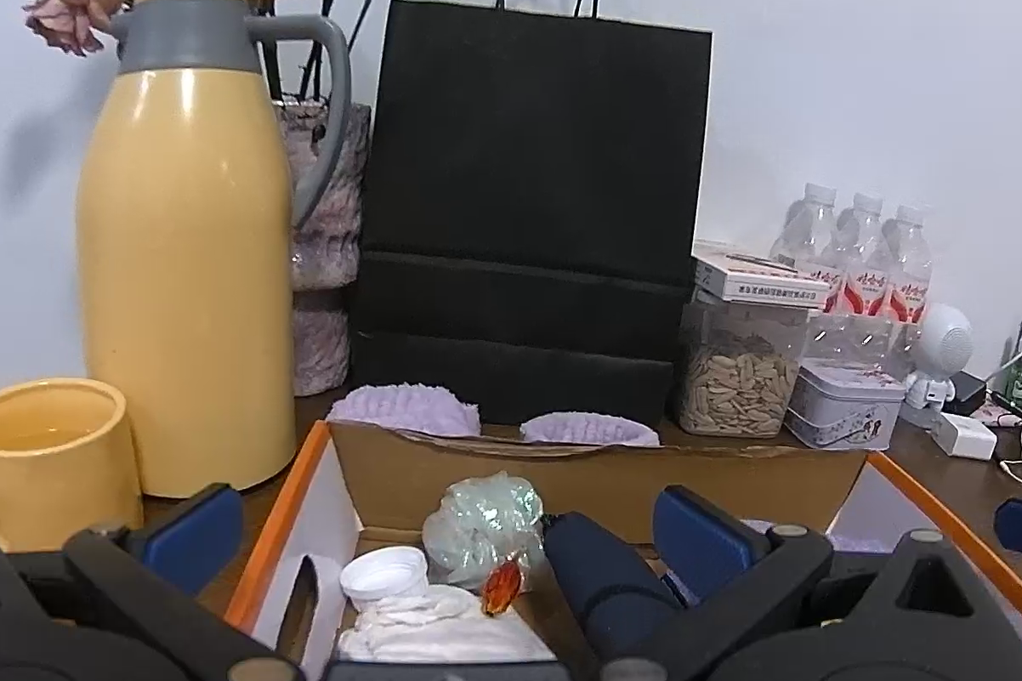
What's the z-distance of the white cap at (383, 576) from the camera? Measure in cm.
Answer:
Close to 27.2 cm.
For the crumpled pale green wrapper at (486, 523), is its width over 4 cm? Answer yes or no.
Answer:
Yes.
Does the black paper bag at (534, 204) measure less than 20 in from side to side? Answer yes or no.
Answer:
Yes.
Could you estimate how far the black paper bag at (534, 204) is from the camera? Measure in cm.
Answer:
Estimated at 46.7 cm.
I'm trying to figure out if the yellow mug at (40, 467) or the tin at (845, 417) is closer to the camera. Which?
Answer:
That's the yellow mug.
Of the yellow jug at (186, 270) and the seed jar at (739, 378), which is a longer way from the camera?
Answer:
The seed jar is further.
